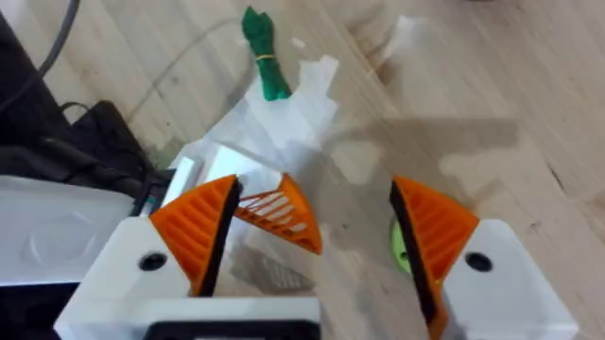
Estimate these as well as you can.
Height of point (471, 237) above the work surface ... 288 millimetres.
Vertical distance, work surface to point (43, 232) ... 235 millimetres.
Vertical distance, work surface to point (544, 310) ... 309 millimetres.
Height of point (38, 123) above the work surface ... 30 millimetres.
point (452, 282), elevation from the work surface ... 305 millimetres.
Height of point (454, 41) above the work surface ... 0 millimetres.
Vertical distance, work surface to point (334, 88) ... 0 millimetres.
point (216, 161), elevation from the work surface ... 178 millimetres.
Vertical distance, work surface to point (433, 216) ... 277 millimetres.
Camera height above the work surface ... 386 millimetres.
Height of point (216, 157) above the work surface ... 178 millimetres.
